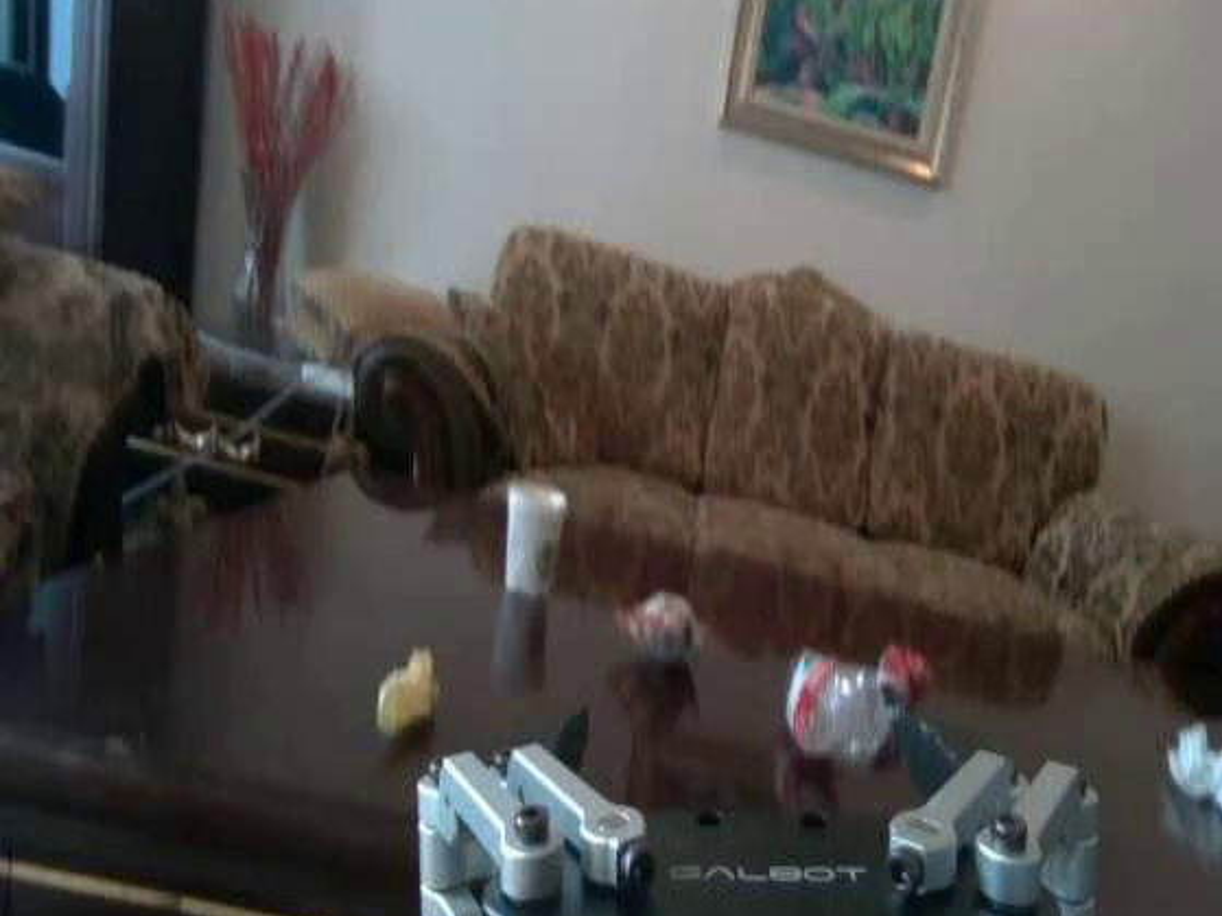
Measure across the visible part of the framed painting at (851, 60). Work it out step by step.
Physical size ≈ 79.6 cm
Edges: (735, 44), (959, 75)
Apparent size = √((959 − 735)² + (75 − 44)²) = 226 px
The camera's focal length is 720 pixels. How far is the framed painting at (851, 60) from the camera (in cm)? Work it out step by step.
Depth = focal length × physical size / apparent size = 720 × 79.6 / 226 = 253.6 cm
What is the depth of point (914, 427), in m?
2.326
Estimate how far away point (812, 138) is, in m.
2.571
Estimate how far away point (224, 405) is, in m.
1.815
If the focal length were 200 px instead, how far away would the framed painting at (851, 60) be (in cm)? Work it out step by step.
Depth = focal length × physical size / apparent size = 200 × 79.6 / 226 = 70.4 cm
